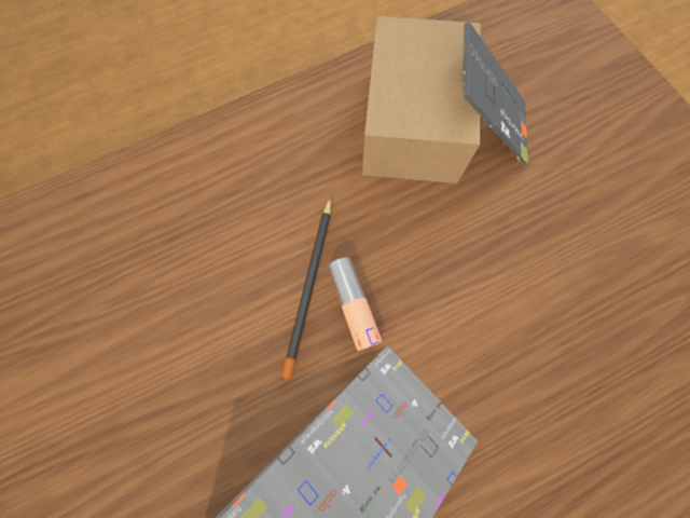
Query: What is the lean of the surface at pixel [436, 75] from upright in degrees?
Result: 90°
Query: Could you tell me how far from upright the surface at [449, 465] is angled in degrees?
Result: 65°
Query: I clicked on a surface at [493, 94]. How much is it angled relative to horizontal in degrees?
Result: 45°
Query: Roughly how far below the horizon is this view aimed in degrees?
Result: 74°
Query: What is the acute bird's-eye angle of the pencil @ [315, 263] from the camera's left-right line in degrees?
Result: 78°
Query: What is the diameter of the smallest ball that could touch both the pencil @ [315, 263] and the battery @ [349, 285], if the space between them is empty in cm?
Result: 0.8 centimeters
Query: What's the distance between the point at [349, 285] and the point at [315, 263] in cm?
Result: 3.4 centimeters
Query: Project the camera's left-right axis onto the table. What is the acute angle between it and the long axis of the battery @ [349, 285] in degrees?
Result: 70°
